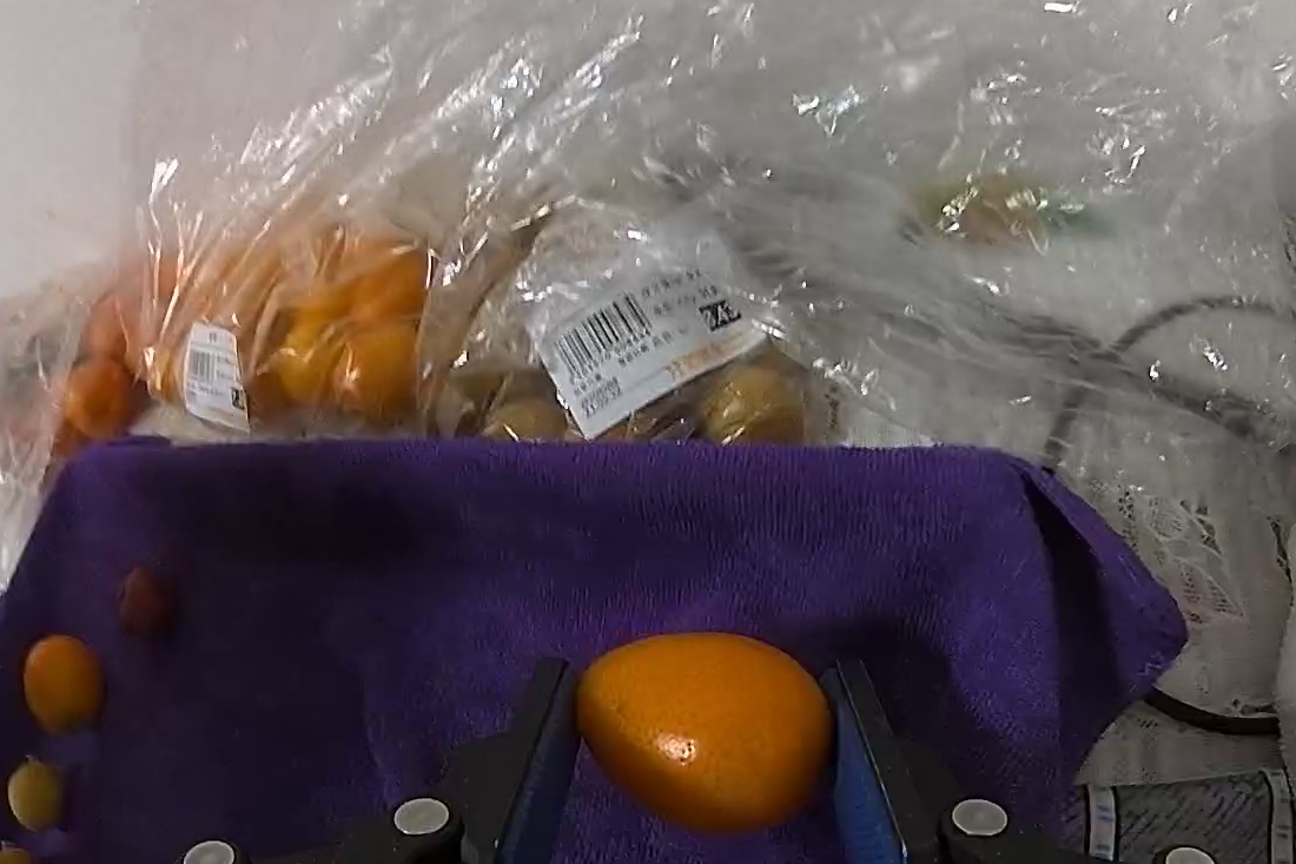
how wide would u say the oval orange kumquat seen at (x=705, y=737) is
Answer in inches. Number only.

1.5

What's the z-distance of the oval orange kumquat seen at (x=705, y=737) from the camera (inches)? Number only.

3.8

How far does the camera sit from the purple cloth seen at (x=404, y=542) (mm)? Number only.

174

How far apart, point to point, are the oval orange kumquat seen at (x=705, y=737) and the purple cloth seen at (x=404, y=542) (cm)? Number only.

11.0

